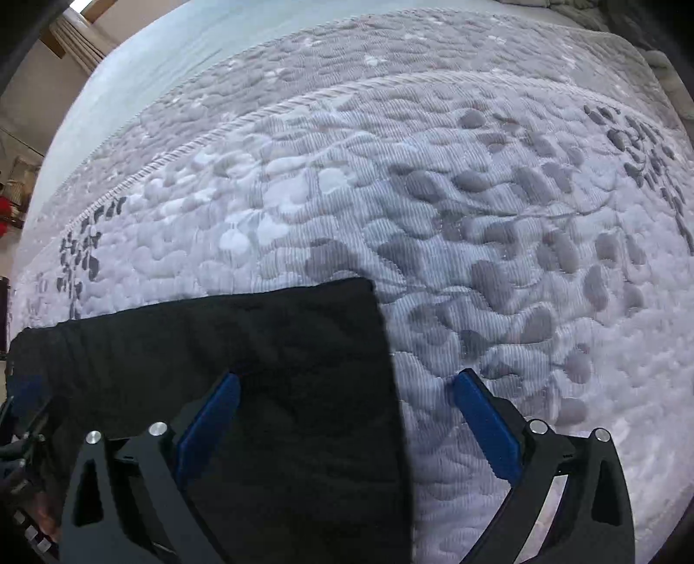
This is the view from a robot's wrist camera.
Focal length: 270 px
depth from camera for the spot at [413, 321]
No need to be exact. Don't use digits.
Answer: one hundred nineteen millimetres
the depth at the spot at [177, 215]? No need to be exact. Don't use digits.
Answer: one hundred sixty-one millimetres
I'm trying to figure out if the spot at [486, 392] or the spot at [491, 90] is closer to the camera. Which?
Answer: the spot at [486, 392]
Depth of the spot at [406, 479] from the viewer? No need to be exact. Don't use digits.
Answer: one hundred six millimetres
Checking: how far is the spot at [544, 273] from my camera right now? No need to be exact. Don't use digits.
Answer: one hundred seven millimetres
